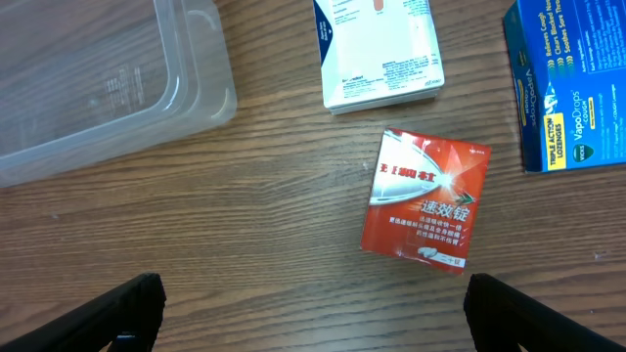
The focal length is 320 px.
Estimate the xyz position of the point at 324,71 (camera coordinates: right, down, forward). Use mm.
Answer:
(10, -71, 220)

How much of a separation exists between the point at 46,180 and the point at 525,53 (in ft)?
1.452

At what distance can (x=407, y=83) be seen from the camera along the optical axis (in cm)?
20.5

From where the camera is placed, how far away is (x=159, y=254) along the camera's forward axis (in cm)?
29.9

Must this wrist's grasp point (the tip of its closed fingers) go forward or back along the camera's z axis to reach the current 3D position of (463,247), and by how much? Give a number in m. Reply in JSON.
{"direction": "forward", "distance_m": 0.110}

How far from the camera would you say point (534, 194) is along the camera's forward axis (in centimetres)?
22.3

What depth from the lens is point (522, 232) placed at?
0.741ft

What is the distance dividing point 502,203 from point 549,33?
0.373 feet

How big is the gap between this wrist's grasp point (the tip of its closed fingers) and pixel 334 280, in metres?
0.174

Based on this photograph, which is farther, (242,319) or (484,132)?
(242,319)

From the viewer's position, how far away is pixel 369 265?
9.94 inches

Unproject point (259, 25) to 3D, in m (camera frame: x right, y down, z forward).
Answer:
(-0.043, -0.127, 0.270)

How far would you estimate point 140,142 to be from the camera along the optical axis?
0.255 meters

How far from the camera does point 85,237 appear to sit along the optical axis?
319 millimetres

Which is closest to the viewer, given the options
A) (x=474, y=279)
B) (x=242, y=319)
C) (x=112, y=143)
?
(x=474, y=279)

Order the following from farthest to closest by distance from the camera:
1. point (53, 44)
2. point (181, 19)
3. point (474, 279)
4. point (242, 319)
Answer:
point (53, 44) > point (242, 319) > point (181, 19) > point (474, 279)

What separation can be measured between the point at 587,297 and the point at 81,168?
1.459ft

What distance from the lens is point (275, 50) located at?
0.267 meters

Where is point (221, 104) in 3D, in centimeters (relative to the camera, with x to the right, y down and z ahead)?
(-7.0, -5.6, 25.1)

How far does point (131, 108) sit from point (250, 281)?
0.652 ft

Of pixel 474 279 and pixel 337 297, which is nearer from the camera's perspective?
pixel 474 279

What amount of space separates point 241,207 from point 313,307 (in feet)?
0.342

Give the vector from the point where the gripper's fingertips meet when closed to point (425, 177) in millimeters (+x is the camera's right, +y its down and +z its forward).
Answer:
(77, -33, 115)

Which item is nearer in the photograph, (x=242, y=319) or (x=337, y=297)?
(x=337, y=297)

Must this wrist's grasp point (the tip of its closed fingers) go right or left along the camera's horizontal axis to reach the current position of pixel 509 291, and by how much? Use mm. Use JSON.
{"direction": "right", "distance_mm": 48}

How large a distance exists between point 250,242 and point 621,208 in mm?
271

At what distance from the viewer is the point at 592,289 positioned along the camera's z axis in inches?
8.53
